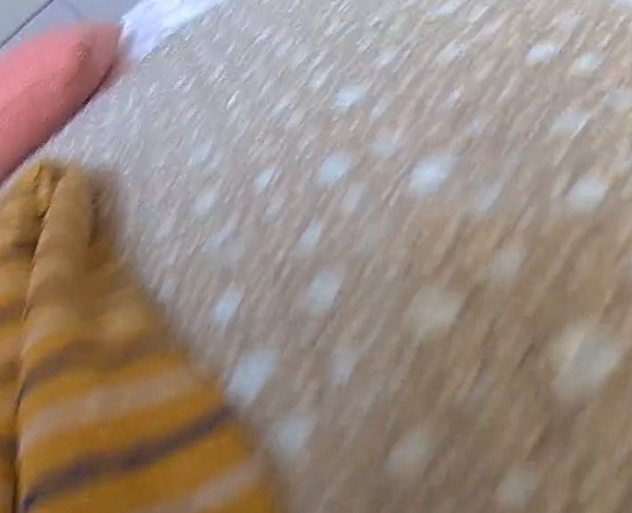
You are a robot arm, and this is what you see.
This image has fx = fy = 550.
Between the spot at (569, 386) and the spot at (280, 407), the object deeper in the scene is the spot at (280, 407).
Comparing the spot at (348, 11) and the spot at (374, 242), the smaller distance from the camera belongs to the spot at (374, 242).
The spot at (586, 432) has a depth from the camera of 4.5 inches.
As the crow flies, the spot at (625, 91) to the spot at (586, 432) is 5.9 inches.
